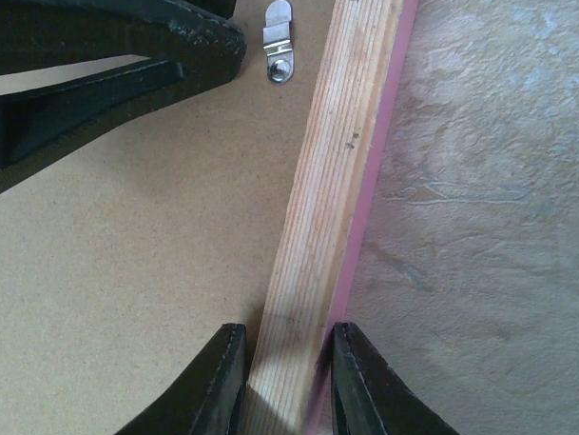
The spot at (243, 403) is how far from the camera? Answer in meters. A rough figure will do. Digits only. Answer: 0.06
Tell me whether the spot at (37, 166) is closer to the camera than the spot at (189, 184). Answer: yes
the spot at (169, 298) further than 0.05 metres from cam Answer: yes
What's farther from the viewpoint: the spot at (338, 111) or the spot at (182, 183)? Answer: spot at (182, 183)
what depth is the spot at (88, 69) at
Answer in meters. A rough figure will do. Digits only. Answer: 0.14
